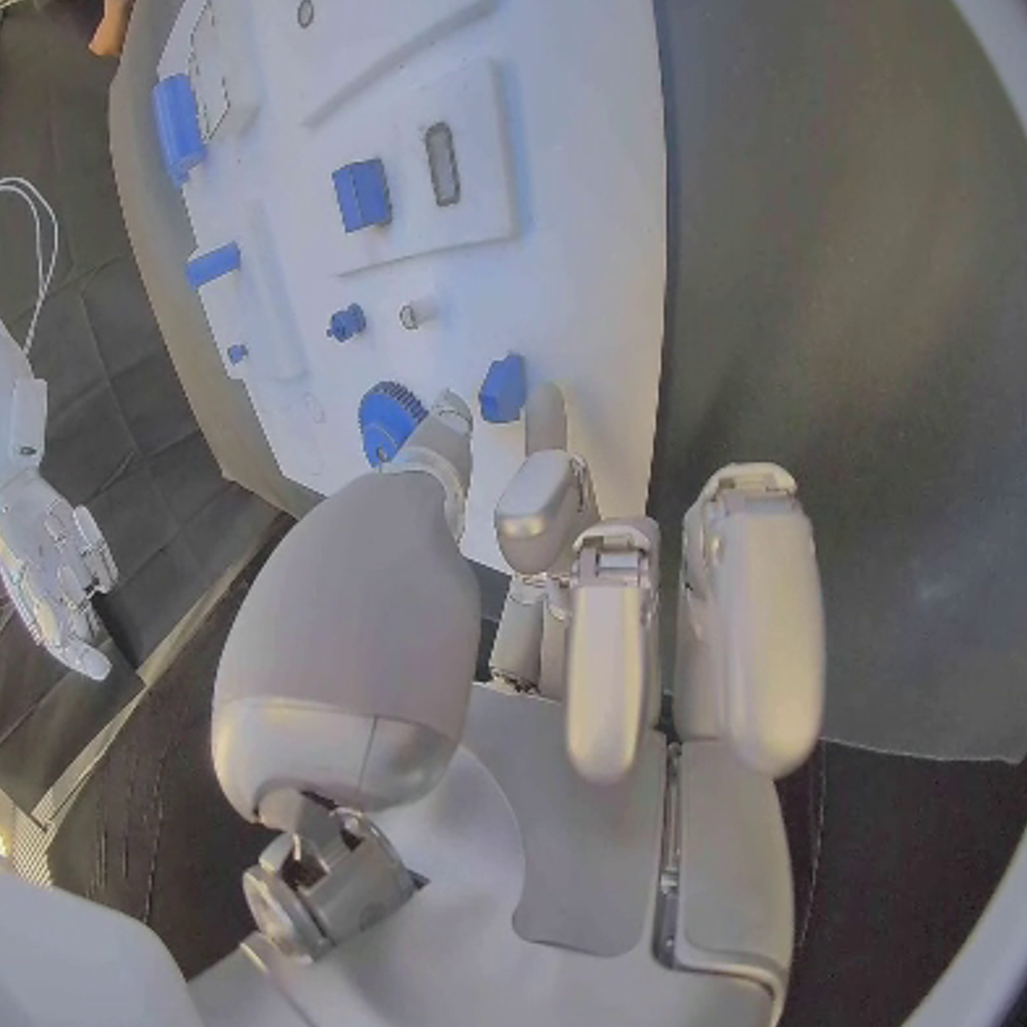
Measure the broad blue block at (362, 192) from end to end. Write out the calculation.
Physical size: about 2.2 cm
Edges: (355, 162), (370, 226)
Size in the image = sqrt((370 - 355)^2 + (226 - 162)^2) = 66 px
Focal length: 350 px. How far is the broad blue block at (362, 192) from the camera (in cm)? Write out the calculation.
Distance from the camera = focal length * physical size / size in the image = 350 * 2.2 / 66 = 11.7 cm
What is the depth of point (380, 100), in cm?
10.6
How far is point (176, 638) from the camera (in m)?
0.892
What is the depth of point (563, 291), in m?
0.118
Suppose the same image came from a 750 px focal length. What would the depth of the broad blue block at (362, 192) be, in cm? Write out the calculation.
Distance from the camera = focal length * physical size / size in the image = 750 * 2.2 / 66 = 25.0 cm
